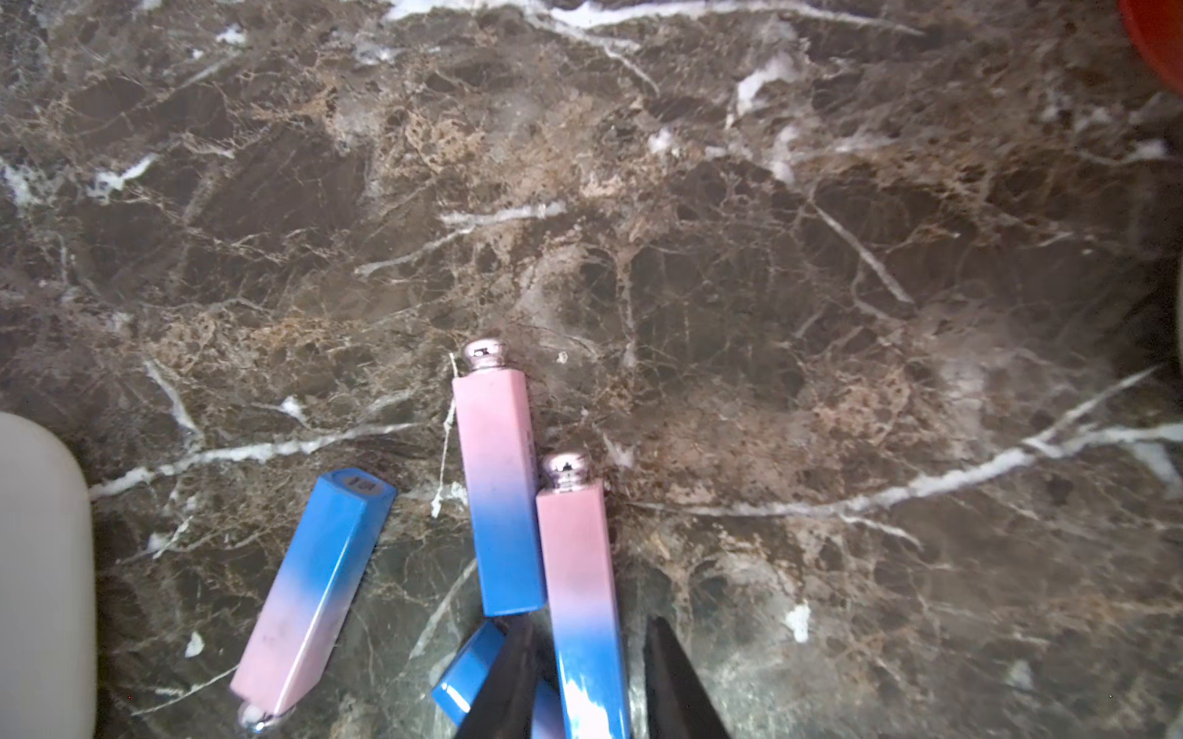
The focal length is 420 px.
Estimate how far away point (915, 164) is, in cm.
14.3
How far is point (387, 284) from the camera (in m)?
0.157
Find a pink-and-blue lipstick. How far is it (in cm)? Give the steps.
Position in the image: (305, 606)
Edge pixels: (272, 586), (344, 616)
Apparent size = sqrt((344 - 272)^2 + (616 - 586)^2) = 78 px
Physical size ≈ 2.5 cm
Distance from the camera = focal length * physical size / apparent size = 420 * 2.5 / 78 = 13.5 cm
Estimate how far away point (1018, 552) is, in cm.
13.3
